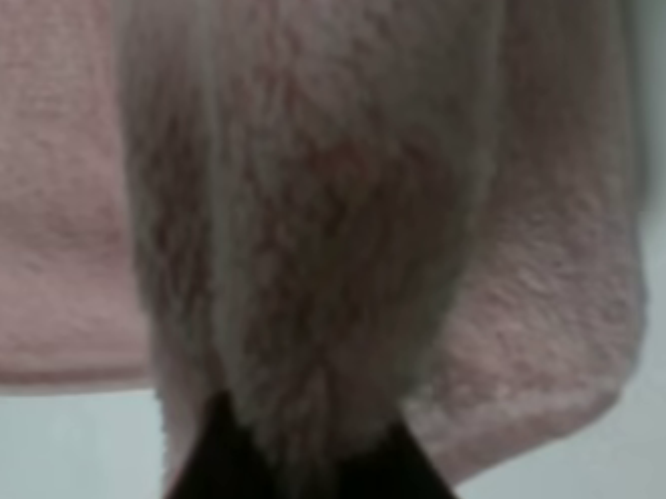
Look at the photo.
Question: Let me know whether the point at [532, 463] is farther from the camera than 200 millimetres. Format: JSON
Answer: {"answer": true}

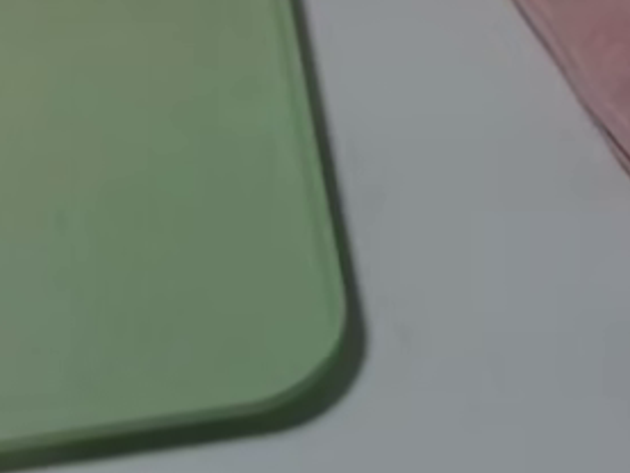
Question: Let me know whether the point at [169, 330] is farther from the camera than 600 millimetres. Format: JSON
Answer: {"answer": false}

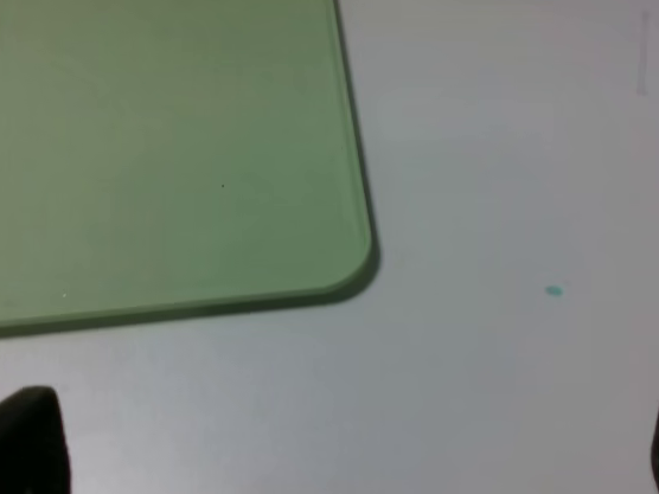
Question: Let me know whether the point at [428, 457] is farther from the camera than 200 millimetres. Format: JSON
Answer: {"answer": true}

